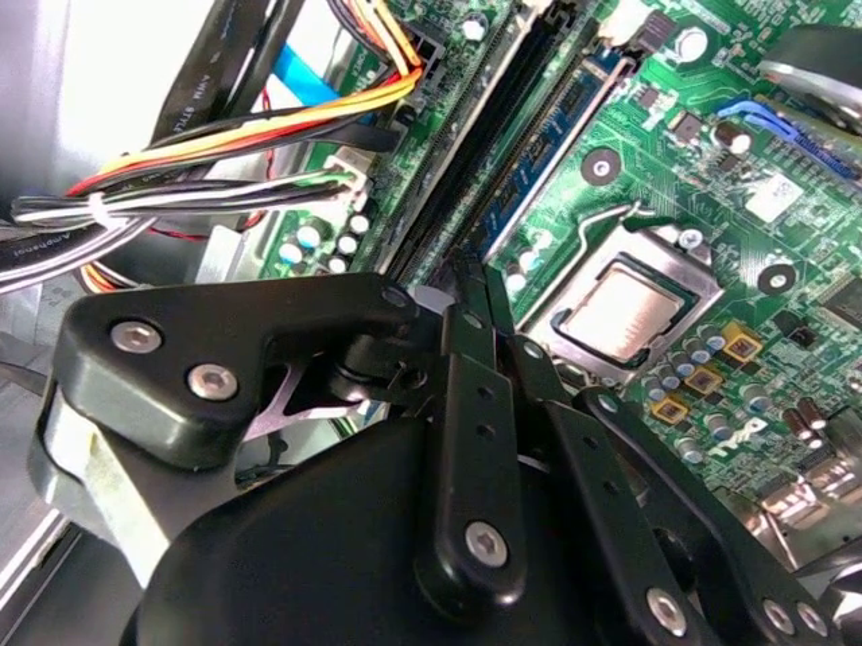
Q1. how wide the processor socket at pixel <624, 306> is, in centimetres? Number only.
A1. 5.5

